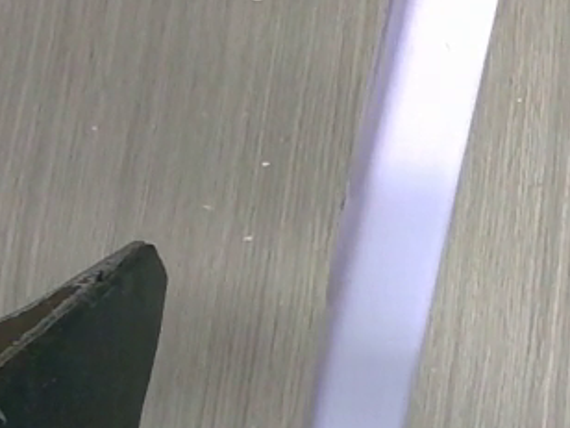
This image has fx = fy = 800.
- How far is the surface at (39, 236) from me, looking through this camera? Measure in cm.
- About 37.1 centimeters
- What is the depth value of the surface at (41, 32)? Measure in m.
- About 0.381 meters
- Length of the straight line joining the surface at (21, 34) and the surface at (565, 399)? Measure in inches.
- About 11.8 inches
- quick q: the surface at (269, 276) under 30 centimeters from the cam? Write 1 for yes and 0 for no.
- 0
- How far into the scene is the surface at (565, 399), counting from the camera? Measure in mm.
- About 358 millimeters
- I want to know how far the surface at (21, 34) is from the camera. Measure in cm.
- About 38.1 centimeters
